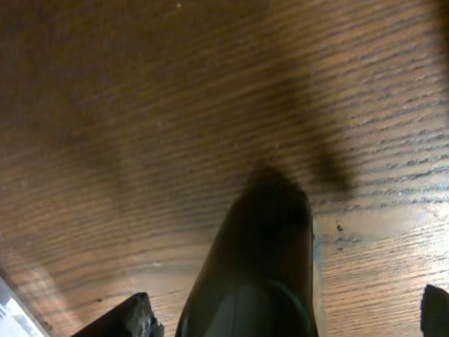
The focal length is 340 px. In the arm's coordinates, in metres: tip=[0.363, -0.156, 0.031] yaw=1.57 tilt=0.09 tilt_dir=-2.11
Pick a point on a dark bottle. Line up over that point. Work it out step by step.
Dark bottle: at (247, 334)
Where the gripper would land: (280, 238)
Gap right in the image ≈ -0.003 m
Gap up in the image ≈ 0.016 m (as if seen from straight overhead; perspective puts the point's pixel below the landing spot)
Image right, in the arm's axes = (cos(yaw), sin(yaw)) = (cos(1.57), sin(1.57)) = (0.001, 1.000)
Image up, in the arm's axes = (-sin(yaw), cos(yaw)) = (-1.000, 0.001)
Move = gap right × image right + gap up × image up = -0.003 × (0.001, 1.000) + 0.016 × (-1.000, 0.001) = (-0.016, -0.003) m
Goal = tip + move = (0.363, -0.156) + (-0.016, -0.003) = (0.347, -0.159) m
Length of the move = √((-0.016)² + (-0.003)²) = 0.016 m
Lined up before the move (within 0.02 m)? 0.016 < 0.02, so yes
